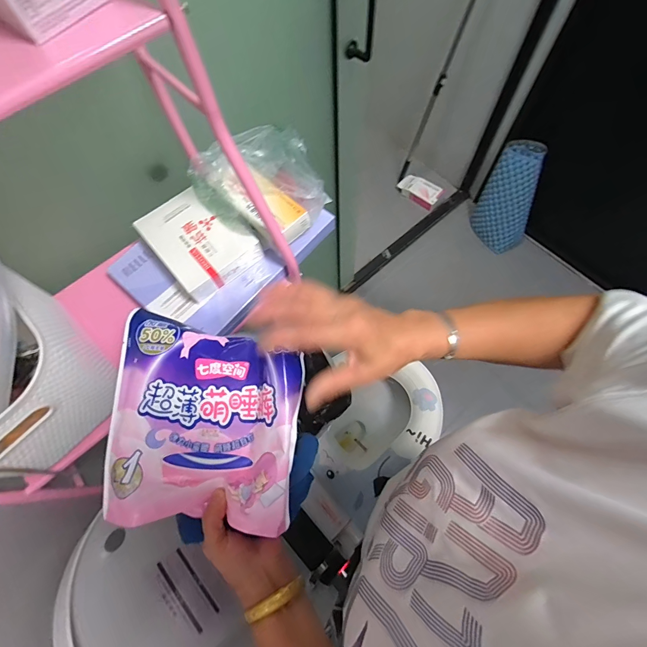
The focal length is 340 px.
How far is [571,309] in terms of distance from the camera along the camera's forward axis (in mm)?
318

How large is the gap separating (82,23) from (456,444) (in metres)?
0.46

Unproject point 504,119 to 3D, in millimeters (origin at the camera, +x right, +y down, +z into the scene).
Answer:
(722, -812, 1358)

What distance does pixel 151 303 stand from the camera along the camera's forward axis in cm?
49.5

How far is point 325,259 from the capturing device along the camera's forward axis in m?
1.13

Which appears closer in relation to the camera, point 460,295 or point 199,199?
point 199,199

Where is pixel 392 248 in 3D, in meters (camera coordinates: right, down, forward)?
(0.315, -0.340, 1.551)

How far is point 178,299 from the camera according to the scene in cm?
49.1

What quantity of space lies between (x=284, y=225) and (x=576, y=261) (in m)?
1.54

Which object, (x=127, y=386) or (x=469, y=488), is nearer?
(x=469, y=488)

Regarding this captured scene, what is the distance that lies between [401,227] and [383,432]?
3.680 ft

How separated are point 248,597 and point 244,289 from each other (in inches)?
14.30

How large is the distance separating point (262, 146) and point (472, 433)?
510 mm

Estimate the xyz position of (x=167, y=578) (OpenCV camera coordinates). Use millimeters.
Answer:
(-223, 363, 485)

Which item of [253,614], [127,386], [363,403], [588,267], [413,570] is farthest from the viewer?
[588,267]

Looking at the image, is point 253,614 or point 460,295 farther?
point 460,295

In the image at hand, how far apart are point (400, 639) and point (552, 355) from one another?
26.8 centimetres

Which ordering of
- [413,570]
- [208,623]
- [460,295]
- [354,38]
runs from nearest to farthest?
[413,570]
[208,623]
[354,38]
[460,295]

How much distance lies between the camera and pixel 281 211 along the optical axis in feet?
1.59

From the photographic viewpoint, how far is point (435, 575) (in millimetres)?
233

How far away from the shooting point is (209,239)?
48.4 cm

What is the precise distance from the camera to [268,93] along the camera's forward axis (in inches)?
27.59

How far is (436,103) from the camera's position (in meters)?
1.45
